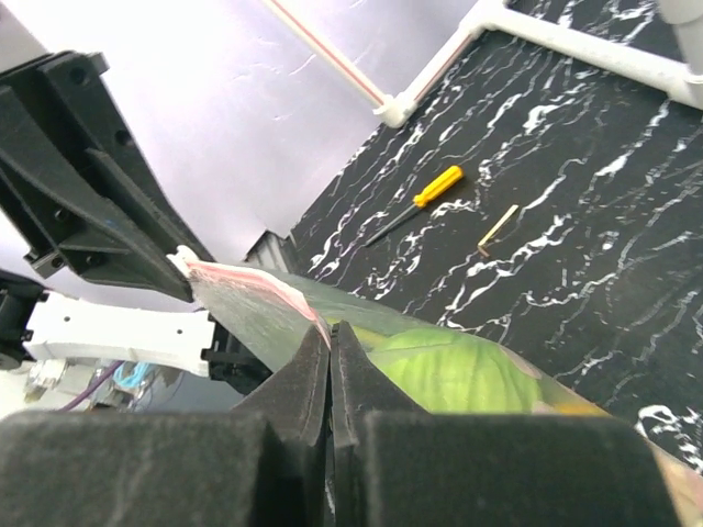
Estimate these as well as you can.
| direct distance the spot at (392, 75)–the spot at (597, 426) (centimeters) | 81 |
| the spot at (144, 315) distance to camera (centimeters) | 52 |
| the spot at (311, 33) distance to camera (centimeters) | 60 |
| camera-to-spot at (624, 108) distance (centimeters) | 48 |
